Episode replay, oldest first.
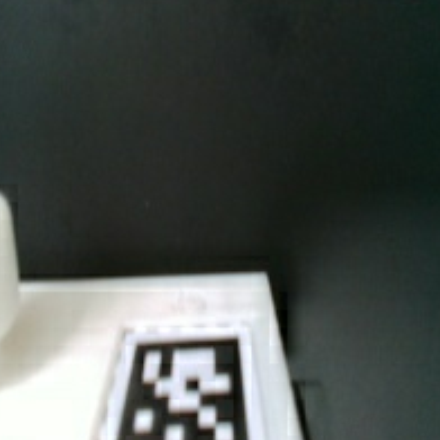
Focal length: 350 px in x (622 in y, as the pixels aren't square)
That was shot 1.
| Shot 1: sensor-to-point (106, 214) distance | 3 in |
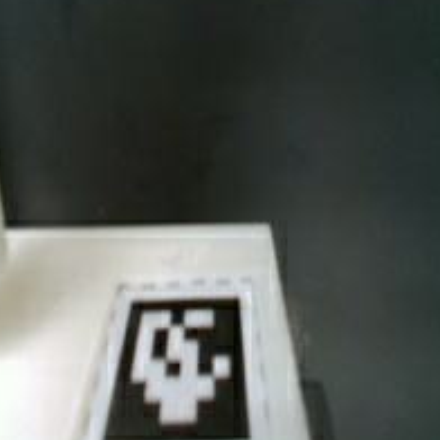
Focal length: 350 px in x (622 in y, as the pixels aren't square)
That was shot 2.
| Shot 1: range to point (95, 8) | 3 in |
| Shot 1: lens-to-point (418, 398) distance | 4 in |
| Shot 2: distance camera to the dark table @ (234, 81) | 5 in |
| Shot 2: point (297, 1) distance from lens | 5 in |
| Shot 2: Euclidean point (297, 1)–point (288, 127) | 1 in |
